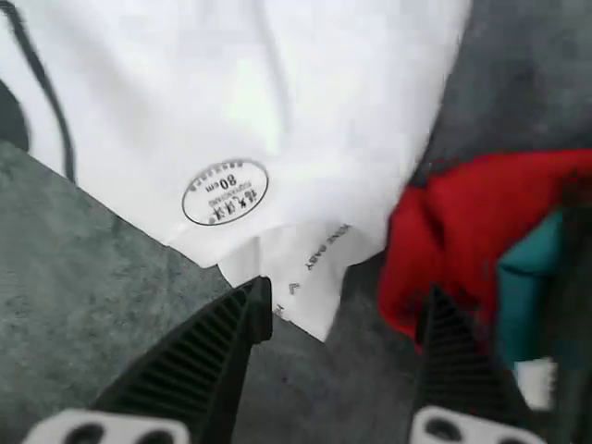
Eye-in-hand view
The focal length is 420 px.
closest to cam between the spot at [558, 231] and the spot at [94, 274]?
spot at [558, 231]
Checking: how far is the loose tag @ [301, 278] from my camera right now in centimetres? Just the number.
18.2
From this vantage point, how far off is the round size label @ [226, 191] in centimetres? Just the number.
17.9
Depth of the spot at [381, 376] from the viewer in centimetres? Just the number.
21.2
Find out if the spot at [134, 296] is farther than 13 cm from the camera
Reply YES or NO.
YES
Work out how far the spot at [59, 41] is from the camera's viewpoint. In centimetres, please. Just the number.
15.7
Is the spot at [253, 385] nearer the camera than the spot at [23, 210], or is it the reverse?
spot at [23, 210]
